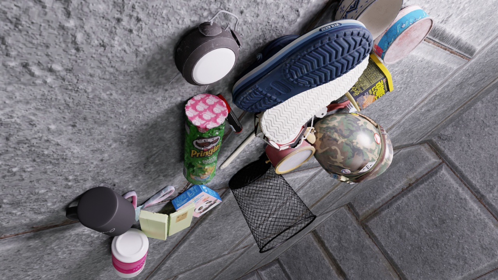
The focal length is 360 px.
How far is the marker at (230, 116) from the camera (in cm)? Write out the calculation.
Edge pixels: (217, 95), (240, 132)
Actual size across the line of sight ≈ 8.6 cm
Apparent size = √((240 − 217)² + (132 − 95)²) = 44 px
Distance from the camera = focal length × actual size / apparent size = 360 × 8.6 / 44 = 70.4 cm
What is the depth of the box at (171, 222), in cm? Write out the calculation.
Edge pixels: (139, 221), (193, 213)
Actual size across the line of sight ≈ 14.0 cm
Apparent size = √((193 − 139)² + (221 − 213)²) = 55 px
Distance from the camera = focal length × actual size / apparent size = 360 × 14.0 / 55 = 91.6 cm
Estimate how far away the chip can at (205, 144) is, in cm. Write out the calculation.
Edge pixels: (207, 93), (205, 183)
Actual size across the line of sight ≈ 17.2 cm
Apparent size = √((207 − 205)² + (183 − 93)²) = 90 px
Distance from the camera = focal length × actual size / apparent size = 360 × 17.2 / 90 = 68.8 cm
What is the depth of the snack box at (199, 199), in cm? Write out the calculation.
Edge pixels: (175, 210), (209, 187)
Actual size across the line of sight ≈ 11.0 cm
Apparent size = √((209 − 175)² + (210 − 187)²) = 41 px
Distance from the camera = focal length × actual size / apparent size = 360 × 11.0 / 41 = 96.6 cm
